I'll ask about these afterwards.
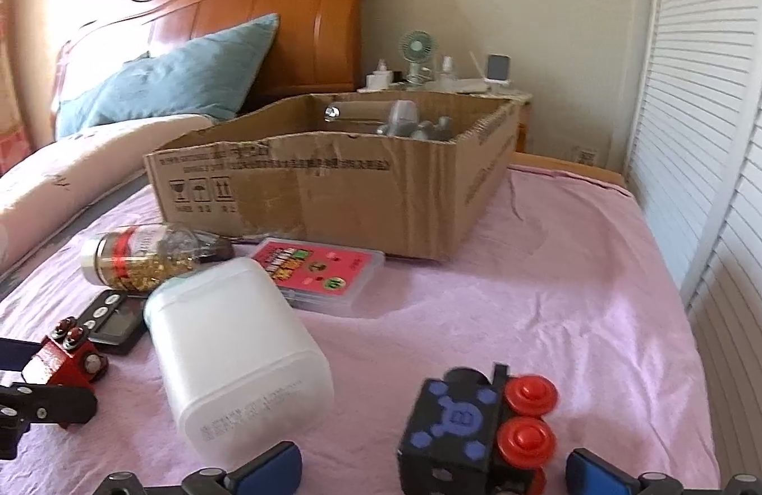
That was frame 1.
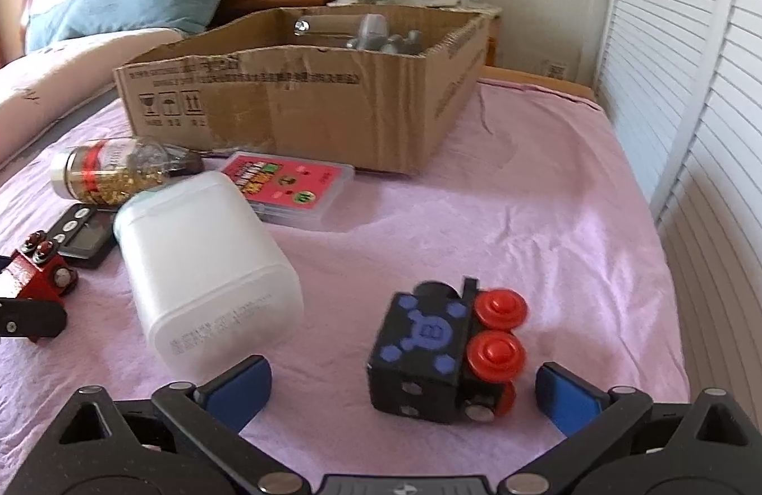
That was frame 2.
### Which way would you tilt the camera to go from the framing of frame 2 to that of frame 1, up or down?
up

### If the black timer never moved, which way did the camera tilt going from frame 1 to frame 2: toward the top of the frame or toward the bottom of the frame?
toward the bottom of the frame

